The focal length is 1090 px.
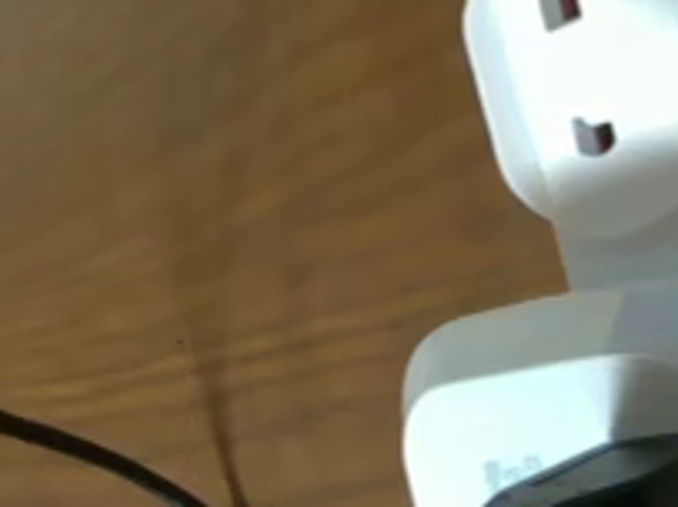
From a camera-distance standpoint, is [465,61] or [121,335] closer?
[465,61]

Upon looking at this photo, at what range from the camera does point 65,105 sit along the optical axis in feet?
0.95

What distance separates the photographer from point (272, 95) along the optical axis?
23.4cm

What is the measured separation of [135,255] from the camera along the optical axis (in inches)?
10.96

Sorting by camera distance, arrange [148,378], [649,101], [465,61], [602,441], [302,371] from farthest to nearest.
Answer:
[148,378] → [302,371] → [465,61] → [649,101] → [602,441]

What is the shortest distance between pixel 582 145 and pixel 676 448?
0.06m

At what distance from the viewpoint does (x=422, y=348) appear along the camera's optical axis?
14.4 cm

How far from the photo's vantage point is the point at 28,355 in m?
0.32

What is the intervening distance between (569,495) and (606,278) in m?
0.07

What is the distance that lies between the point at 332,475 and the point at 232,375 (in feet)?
0.12

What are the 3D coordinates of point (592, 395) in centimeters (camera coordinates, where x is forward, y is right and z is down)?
(11.7, 2.8, 1.6)

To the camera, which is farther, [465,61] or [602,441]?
[465,61]

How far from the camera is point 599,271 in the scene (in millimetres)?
152

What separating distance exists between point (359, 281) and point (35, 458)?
0.15 m

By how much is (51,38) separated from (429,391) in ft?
0.63

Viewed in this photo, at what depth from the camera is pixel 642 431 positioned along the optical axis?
0.11 metres

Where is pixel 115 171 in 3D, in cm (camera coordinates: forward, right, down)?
(27.9, -5.5, -2.0)

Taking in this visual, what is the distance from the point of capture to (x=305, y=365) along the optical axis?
0.24 meters

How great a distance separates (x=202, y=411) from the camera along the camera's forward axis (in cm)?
26.8

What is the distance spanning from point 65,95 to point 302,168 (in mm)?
89

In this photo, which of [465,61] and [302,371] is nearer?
[465,61]

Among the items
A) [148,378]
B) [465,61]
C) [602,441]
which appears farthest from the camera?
[148,378]

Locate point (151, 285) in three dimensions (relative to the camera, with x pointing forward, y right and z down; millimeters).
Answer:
(275, -46, 8)
